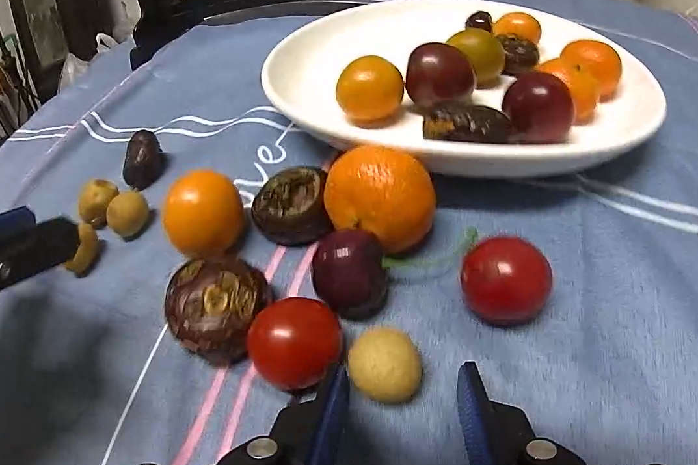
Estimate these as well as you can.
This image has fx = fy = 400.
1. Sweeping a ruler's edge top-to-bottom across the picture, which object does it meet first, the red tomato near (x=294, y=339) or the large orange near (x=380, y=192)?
The large orange.
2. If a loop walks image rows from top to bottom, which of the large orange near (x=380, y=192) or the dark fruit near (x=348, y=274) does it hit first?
The large orange.
